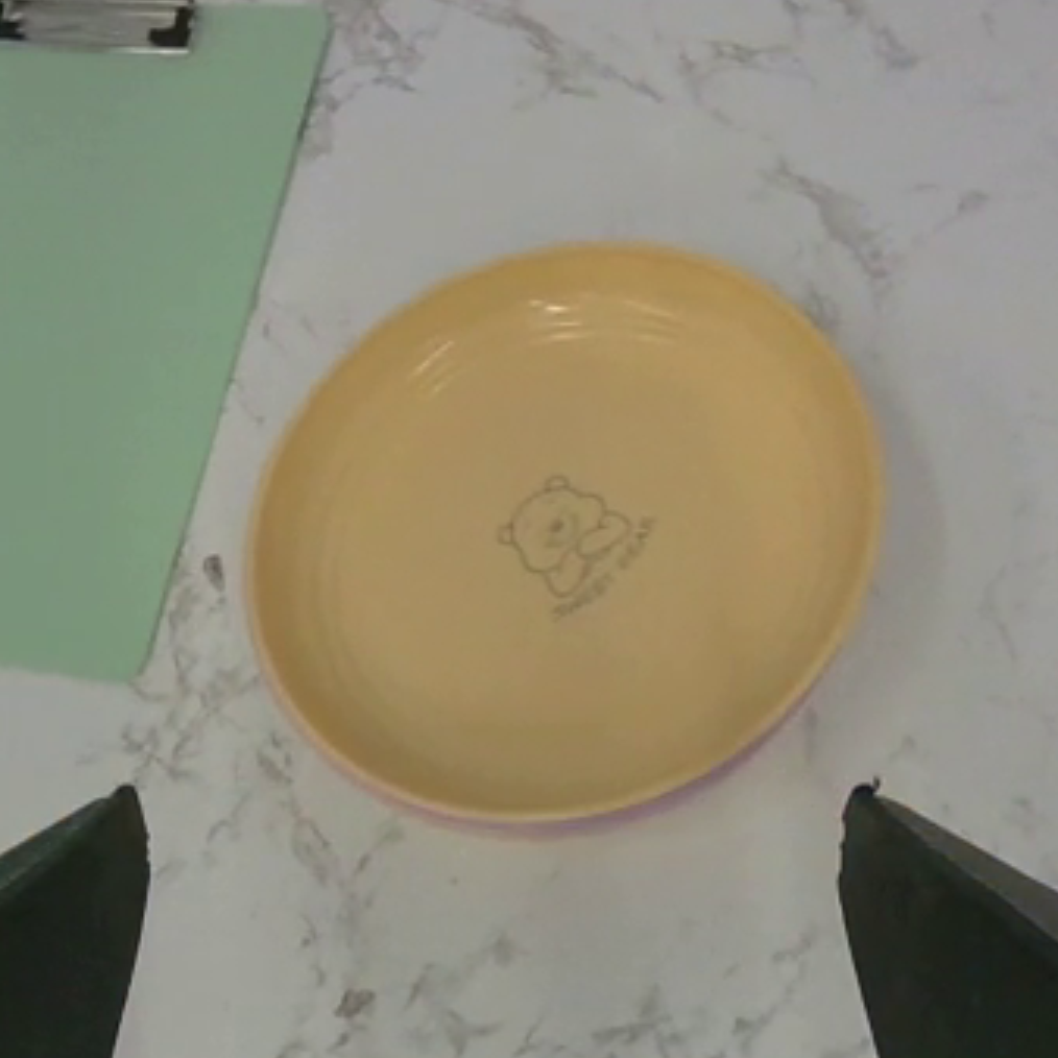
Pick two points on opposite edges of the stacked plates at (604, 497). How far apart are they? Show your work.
Real size ≈ 20.0 cm
Edge pixels: (338, 764), (792, 310)
Size in the image = sqrt((792 - 338)^2 + (764 - 310)^2) = 642 px
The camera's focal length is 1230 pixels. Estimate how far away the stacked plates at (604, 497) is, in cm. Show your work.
Depth = focal length * real size / size in the image = 1230 * 20.0 / 642 = 38.3 cm
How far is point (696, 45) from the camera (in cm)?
49.5
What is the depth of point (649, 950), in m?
0.38
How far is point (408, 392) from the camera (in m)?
0.43
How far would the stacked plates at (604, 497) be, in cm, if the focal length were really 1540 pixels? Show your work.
Depth = focal length * real size / size in the image = 1540 * 20.0 / 642 = 48.0 cm
